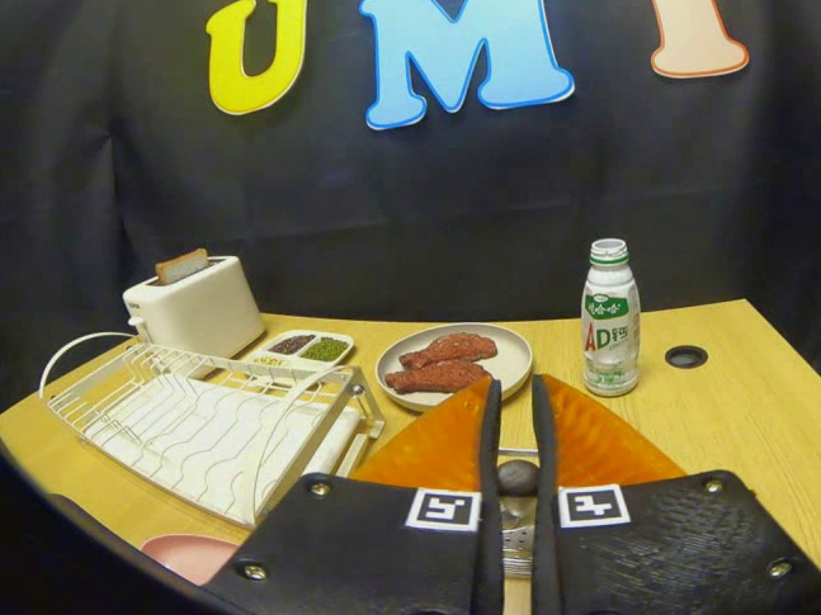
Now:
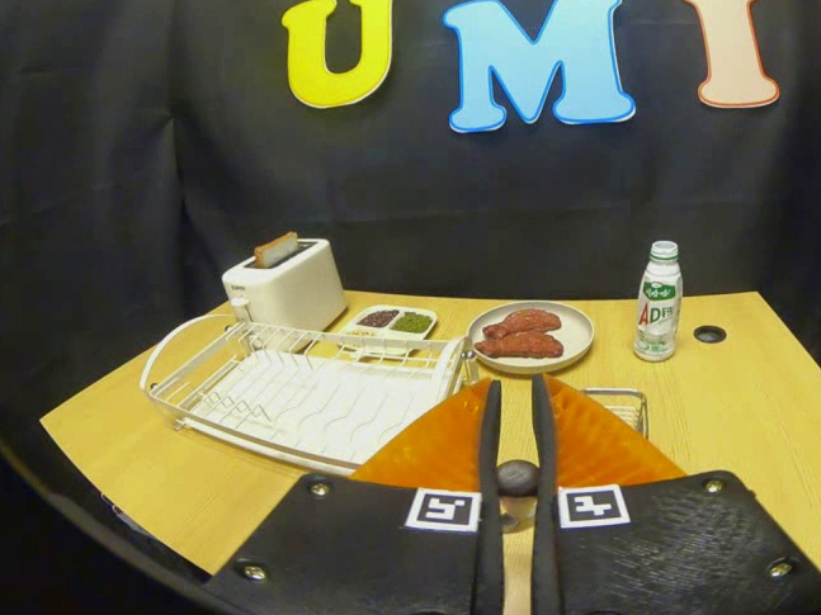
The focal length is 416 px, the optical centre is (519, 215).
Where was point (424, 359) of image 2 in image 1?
[326, 393]
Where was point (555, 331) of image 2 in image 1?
[487, 360]
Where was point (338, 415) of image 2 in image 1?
[227, 452]
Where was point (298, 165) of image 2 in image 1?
[219, 177]
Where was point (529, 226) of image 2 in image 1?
[460, 233]
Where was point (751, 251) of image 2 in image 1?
[732, 251]
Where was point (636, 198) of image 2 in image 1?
[585, 193]
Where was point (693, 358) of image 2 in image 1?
[663, 388]
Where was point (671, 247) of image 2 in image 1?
[617, 247]
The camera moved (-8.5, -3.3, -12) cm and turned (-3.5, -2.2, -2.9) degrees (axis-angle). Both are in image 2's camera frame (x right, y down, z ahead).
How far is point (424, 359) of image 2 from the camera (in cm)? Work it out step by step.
Same point in image 1: (326, 393)
Lens distortion: too large to triangulate
Estimated depth ~ 54.9 cm
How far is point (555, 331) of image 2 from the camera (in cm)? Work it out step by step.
Same point in image 1: (487, 360)
Lens distortion: too large to triangulate
Estimated depth ~ 62.3 cm
